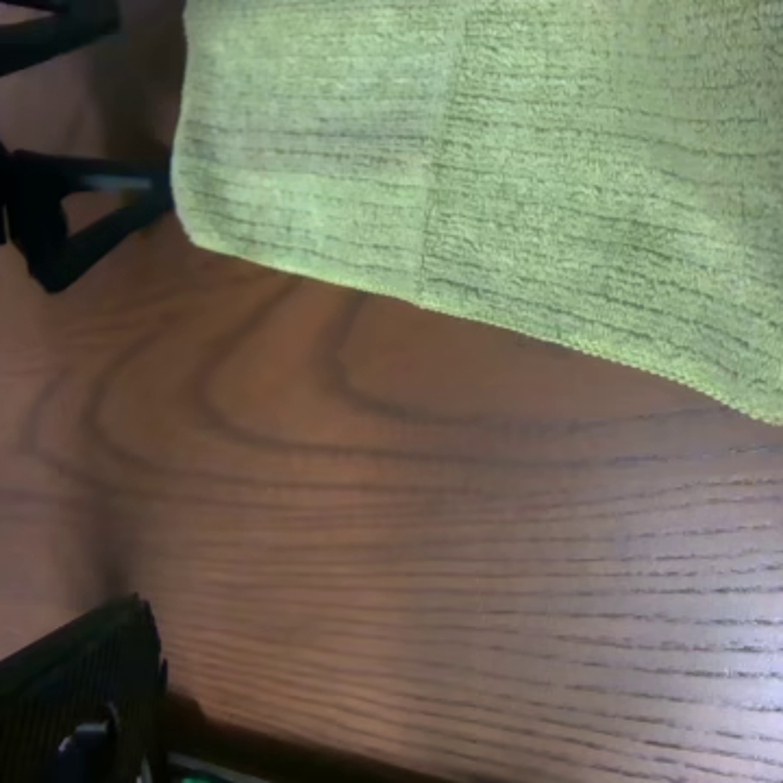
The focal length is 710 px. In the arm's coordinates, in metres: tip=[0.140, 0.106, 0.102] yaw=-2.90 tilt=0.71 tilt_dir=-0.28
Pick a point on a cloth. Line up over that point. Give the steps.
Cloth: pixel (638, 177)
Where the gripper would land: (732, 488)
Gap right in the picture ≈ -0.029 m
Gap up in the picture ≈ 0.083 m
Picture right, in the arm's axes = (cos(yaw), sin(yaw)) = (cos(-2.90), sin(-2.90)) = (-0.971, -0.239)
Picture up, in the arm's axes = (-sin(yaw), cos(yaw)) = (0.239, -0.971)
Move = gap right × picture right + gap up × picture up = -0.029 × (-0.971, -0.239) + 0.083 × (0.239, -0.971) = (0.048, -0.074) m
New position = tip + move = (0.140, 0.106) + (0.048, -0.074) = (0.188, 0.032) m
Distance to move = √(0.048² + (-0.074)²) = 0.088 m
Lined up before the move (within 0.02 m)? 0.088 ≥ 0.02, so no
